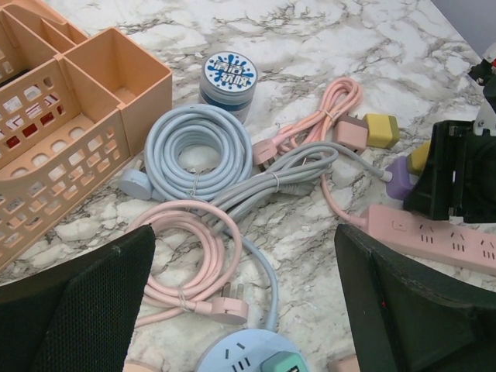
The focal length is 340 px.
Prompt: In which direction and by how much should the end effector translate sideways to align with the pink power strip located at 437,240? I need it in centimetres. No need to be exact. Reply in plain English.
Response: Measured sideways from the fingers, the position of the pink power strip located at 437,240 is 22 centimeters to the right.

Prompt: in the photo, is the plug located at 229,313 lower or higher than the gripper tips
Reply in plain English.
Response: In the photo, the plug located at 229,313 appears lower than the gripper tips.

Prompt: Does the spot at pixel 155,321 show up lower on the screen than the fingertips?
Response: Yes.

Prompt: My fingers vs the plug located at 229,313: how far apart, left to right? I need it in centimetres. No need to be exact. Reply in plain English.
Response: The lateral offset of the plug located at 229,313 from the gripper fingertips is 2 centimeters to the left.

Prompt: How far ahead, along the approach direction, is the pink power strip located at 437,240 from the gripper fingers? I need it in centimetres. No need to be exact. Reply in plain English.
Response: Only counting the approach direction, the pink power strip located at 437,240 is forward of the fingertip plane by 12 centimeters.

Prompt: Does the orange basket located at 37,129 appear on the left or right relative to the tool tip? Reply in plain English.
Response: The lateral correction needed for the orange basket located at 37,129 is to the left.

